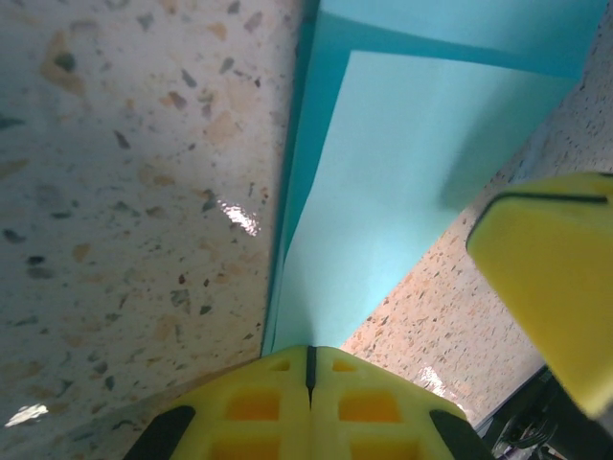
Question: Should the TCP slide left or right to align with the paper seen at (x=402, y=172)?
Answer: right

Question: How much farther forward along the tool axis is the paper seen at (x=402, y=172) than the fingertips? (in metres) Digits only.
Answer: 0.013

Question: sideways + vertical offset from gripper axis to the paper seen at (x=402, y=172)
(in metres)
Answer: right 0.020 and up 0.046

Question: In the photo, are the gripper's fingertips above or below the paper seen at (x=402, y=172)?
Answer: below

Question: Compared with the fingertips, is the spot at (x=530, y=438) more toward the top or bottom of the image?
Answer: bottom

